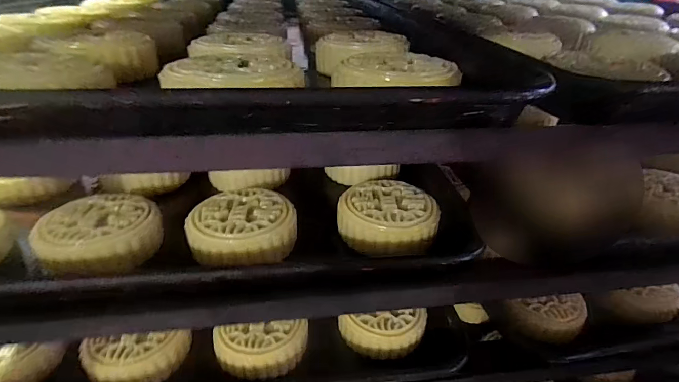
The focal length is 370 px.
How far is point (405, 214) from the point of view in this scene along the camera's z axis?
0.822 ft

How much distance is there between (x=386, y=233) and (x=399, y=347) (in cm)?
10.1

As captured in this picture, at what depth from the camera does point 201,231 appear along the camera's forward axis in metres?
0.230

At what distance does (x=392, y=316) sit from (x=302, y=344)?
0.073 meters

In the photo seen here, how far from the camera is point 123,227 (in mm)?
231

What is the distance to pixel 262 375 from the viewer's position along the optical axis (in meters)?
0.267

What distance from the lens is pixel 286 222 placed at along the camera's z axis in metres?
0.243

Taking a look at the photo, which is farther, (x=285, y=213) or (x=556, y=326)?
(x=556, y=326)

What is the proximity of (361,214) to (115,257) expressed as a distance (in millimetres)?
154

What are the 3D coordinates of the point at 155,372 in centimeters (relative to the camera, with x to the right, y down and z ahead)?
(-13.0, 12.8, 26.0)

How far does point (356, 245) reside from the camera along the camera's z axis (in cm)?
25.1

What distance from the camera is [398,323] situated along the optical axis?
0.947 feet

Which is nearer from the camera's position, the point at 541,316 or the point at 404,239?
the point at 404,239

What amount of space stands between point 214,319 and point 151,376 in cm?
11.0

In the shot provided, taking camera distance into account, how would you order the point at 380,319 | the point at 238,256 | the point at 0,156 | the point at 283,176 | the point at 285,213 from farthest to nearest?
the point at 283,176 > the point at 380,319 > the point at 285,213 > the point at 238,256 > the point at 0,156

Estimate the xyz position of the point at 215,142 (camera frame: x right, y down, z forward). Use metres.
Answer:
(-0.048, -0.019, 0.144)

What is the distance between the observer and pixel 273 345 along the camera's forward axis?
0.880 ft

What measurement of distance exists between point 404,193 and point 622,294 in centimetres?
23.3

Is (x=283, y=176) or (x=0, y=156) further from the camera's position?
(x=283, y=176)

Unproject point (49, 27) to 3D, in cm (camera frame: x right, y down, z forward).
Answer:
(-24.1, -13.6, 30.7)

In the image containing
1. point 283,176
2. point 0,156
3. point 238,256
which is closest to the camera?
point 0,156

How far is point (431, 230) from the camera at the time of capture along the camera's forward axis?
0.822 feet

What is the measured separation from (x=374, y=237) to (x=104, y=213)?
17.7 centimetres
